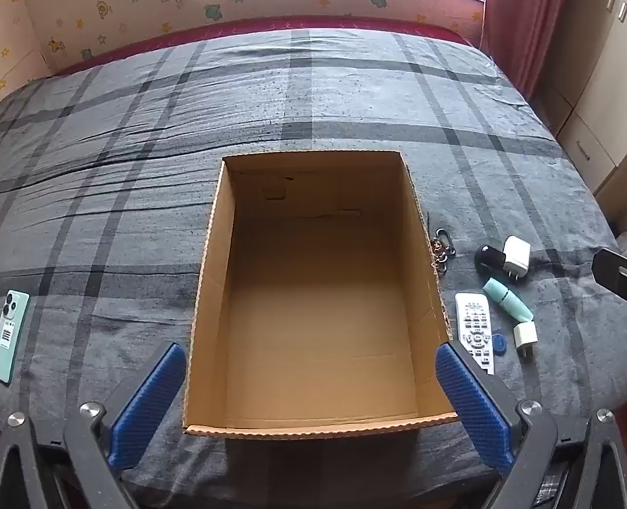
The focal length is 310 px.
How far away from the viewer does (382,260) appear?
15.62 inches

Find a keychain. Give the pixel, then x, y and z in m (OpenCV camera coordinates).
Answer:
(445,246), at (0.190, -0.011, 0.413)

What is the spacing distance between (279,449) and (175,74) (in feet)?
2.87

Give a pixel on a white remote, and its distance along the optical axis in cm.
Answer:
(475, 330), 33.2 cm

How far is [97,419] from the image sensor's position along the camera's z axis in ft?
0.21

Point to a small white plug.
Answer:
(525, 334)

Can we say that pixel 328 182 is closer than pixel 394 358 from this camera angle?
No

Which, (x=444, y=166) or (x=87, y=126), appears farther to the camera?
(x=87, y=126)

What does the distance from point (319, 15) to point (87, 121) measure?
101.0 centimetres

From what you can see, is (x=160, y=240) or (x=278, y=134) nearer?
(x=160, y=240)

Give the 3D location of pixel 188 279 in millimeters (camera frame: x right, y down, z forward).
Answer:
(-166, 33, 383)

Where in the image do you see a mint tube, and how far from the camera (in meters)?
[507,296], 0.350 meters

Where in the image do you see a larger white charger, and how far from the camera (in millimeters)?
(516, 255), 380 millimeters

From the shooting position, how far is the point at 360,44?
0.73 m

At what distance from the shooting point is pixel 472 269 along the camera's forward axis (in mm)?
393

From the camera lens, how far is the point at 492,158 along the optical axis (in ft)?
1.69

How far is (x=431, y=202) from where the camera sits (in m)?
0.45

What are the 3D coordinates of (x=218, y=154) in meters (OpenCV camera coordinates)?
(-0.169, -0.180, 0.509)

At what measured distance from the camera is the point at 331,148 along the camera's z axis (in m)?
0.51

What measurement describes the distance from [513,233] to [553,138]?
41.7cm

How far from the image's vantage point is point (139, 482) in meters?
0.24

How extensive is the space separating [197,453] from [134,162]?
0.52m
